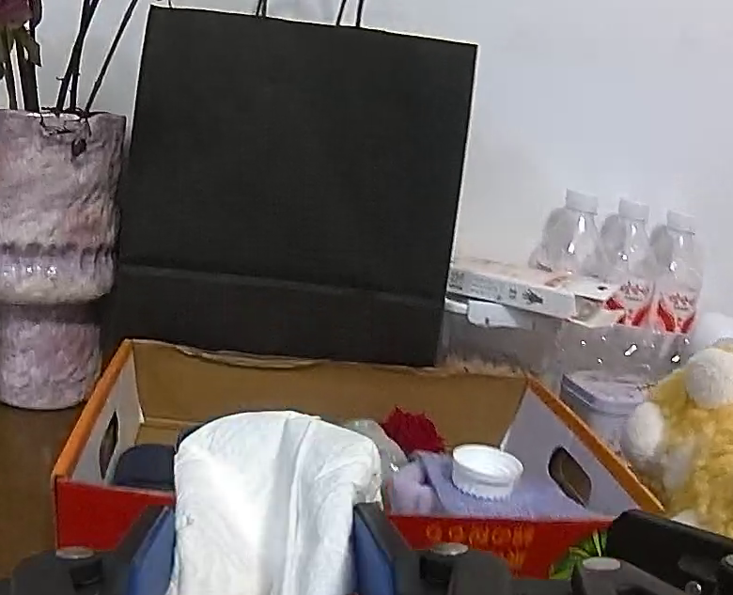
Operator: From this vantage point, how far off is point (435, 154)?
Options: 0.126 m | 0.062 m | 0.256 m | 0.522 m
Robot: 0.522 m
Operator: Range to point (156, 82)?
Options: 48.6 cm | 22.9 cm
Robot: 48.6 cm
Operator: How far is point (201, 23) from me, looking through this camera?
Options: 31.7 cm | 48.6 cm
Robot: 48.6 cm
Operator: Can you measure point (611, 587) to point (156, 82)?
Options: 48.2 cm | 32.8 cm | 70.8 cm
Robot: 48.2 cm
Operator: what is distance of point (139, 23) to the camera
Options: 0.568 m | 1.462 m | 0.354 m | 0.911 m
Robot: 0.568 m
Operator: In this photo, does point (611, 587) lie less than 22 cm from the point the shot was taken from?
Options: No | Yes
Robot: Yes
